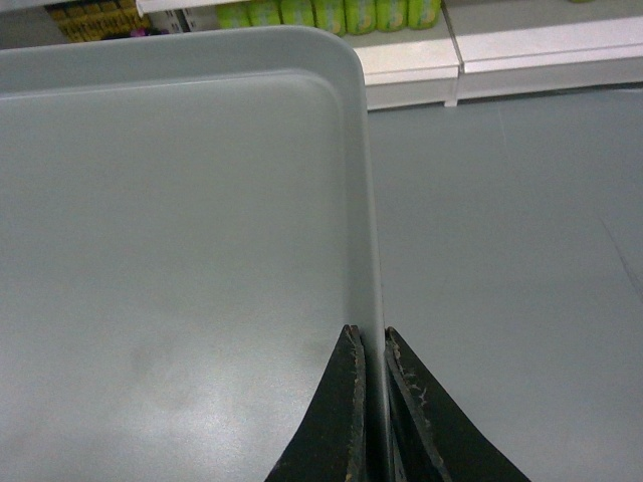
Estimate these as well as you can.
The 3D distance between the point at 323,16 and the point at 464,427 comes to 56.0 inches.
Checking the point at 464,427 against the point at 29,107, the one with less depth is the point at 464,427.
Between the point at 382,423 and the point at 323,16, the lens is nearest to the point at 382,423.
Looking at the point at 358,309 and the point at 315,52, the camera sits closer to the point at 358,309.
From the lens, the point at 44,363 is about 4.3 inches away.
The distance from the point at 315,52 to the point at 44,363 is 5.4 inches.
